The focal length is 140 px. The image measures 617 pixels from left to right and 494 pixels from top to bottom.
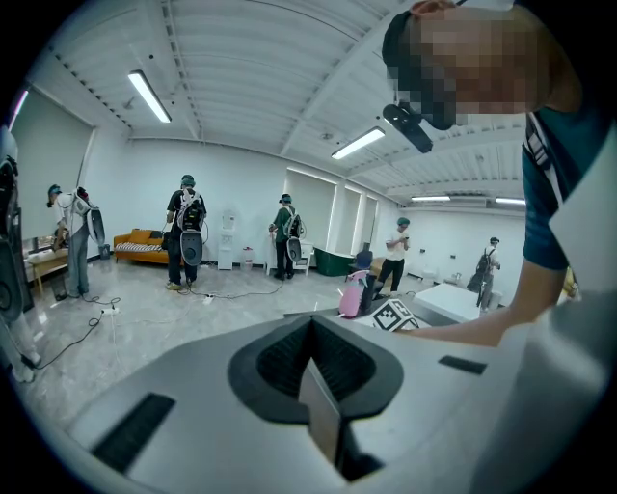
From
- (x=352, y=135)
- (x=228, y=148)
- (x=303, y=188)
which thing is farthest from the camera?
(x=303, y=188)

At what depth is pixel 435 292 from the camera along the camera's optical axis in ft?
4.663

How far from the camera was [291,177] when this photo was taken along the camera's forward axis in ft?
10.605

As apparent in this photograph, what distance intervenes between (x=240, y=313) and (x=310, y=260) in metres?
2.252

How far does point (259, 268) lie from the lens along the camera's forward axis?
3.071 metres

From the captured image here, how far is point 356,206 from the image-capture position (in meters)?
4.182

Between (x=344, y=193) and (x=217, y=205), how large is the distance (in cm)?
316.5

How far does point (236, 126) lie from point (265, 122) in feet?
1.944

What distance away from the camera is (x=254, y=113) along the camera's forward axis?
5.627ft

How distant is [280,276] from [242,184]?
6.652 feet

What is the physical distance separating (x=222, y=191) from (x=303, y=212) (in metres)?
1.873

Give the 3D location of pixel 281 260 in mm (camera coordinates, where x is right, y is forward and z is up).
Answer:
(-484, 2631, -297)

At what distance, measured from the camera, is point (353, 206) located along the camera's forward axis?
413.6 cm

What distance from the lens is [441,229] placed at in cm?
344.8

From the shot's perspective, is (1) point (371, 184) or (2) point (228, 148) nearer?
(2) point (228, 148)

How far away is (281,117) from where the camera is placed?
1815 millimetres

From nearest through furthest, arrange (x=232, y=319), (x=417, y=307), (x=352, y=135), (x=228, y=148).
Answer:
(x=417, y=307) → (x=232, y=319) → (x=352, y=135) → (x=228, y=148)

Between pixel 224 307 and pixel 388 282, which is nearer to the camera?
pixel 224 307

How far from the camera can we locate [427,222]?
3.824m

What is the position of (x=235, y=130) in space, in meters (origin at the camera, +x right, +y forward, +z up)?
(-1.350, 2.163, 2.138)

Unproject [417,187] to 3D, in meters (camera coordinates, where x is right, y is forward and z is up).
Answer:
(2.963, 3.199, 1.510)

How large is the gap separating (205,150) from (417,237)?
20.452ft

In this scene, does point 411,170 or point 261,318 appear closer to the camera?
point 261,318
